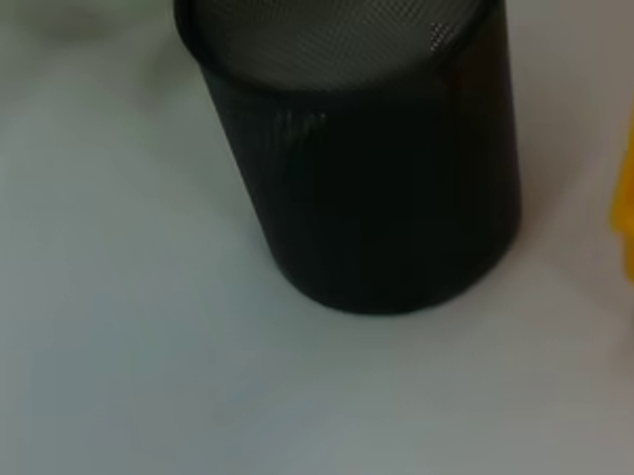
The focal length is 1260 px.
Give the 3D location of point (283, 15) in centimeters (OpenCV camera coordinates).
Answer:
(-0.9, -6.1, 35.8)

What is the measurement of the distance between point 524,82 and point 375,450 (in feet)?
0.450

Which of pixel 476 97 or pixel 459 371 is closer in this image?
pixel 476 97

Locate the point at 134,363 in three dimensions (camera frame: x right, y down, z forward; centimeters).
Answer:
(-5.6, 3.9, 38.7)

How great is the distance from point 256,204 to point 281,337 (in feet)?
0.143

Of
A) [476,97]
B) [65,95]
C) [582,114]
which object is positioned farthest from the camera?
[65,95]

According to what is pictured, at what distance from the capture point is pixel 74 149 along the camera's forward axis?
1.457 feet

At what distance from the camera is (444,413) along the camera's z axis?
35.7cm

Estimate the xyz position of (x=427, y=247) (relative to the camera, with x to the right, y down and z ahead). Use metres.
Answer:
(0.031, 0.003, 0.355)

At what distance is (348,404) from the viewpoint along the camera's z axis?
364mm

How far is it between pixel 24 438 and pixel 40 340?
0.035 meters

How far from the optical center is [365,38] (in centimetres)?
35.4

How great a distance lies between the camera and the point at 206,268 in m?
0.403

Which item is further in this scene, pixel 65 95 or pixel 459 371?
pixel 65 95

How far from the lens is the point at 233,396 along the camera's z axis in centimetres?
37.3

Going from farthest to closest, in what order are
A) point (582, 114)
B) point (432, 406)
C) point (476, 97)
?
point (582, 114), point (432, 406), point (476, 97)

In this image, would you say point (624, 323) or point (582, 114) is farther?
point (582, 114)

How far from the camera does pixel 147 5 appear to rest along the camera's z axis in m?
0.461

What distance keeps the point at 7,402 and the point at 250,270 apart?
8.7 cm

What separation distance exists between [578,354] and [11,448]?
0.170 m

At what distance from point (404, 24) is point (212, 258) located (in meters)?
0.102

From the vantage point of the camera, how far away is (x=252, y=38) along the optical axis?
354 mm

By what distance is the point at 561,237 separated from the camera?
15.08 inches
